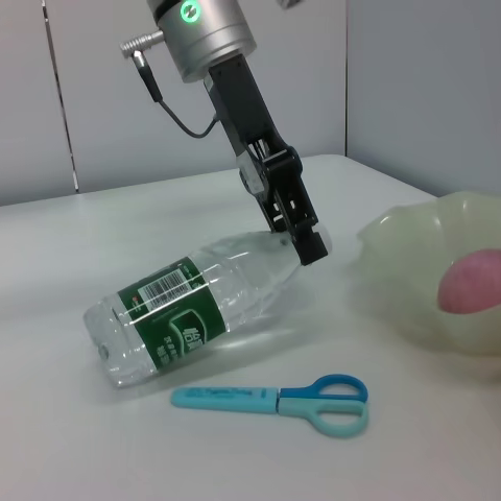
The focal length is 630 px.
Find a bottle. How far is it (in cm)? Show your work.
Location: (214, 291)
Opposite edges: (176, 262), (214, 336)
Apparent size = sqrt((214 - 176)^2 + (336 - 262)^2) = 83 px
Actual size ≈ 5.8 cm
Depth = focal length * actual size / apparent size = 630 * 5.8 / 83 = 44.0 cm
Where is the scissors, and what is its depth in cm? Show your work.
Location: (307, 402)
Opposite edges: (174, 406), (366, 406)
Apparent size = 366 - 174 = 192 px
Actual size ≈ 12.1 cm
Depth = focal length * actual size / apparent size = 630 * 12.1 / 192 = 39.7 cm
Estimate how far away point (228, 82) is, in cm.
40.2
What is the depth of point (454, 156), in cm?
72.4
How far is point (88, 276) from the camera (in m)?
0.60
